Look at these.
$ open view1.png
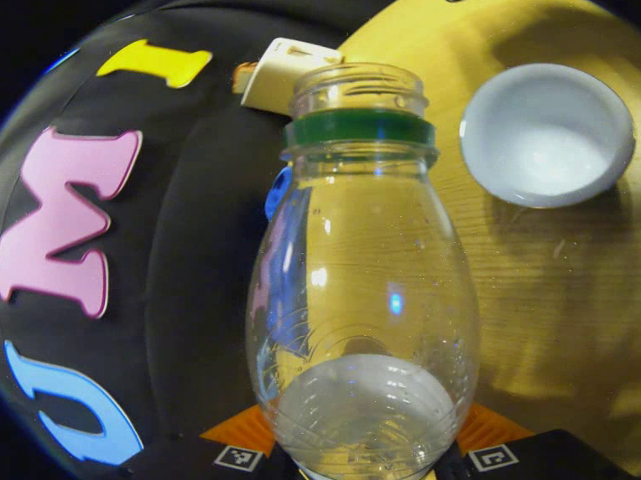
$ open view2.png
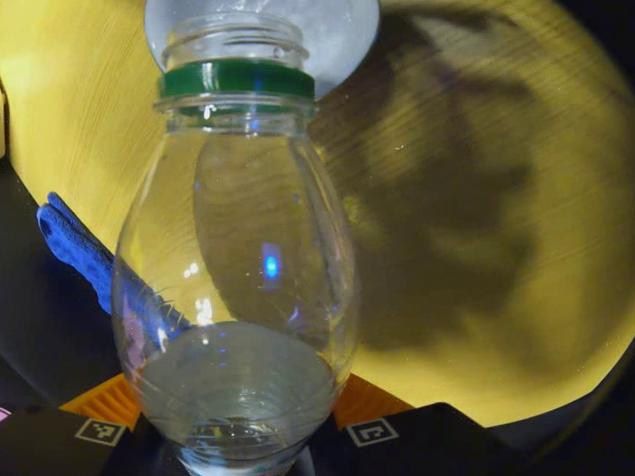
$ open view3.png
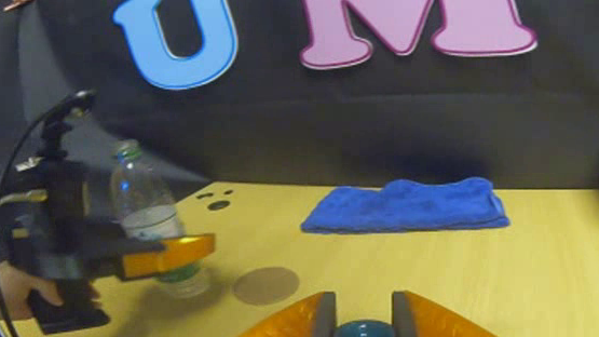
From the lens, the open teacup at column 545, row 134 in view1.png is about 11 centimeters away.
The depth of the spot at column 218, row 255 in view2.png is 6 centimeters.
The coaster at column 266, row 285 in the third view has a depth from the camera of 52 centimeters.
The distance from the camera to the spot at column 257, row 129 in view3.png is 76 centimeters.
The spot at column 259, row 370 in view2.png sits 7 centimeters from the camera.
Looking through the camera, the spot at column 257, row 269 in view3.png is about 57 centimeters away.
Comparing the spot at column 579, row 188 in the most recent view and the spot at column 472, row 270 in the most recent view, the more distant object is the spot at column 579, row 188 in the most recent view.
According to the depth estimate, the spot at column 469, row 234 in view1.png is 17 centimeters from the camera.
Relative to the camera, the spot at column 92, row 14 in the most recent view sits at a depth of 78 centimeters.
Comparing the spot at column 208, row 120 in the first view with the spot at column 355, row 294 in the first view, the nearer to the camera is the spot at column 355, row 294 in the first view.
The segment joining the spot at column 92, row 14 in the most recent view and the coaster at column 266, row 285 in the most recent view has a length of 94 centimeters.
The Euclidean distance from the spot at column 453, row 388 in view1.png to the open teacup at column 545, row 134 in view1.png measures 17 centimeters.
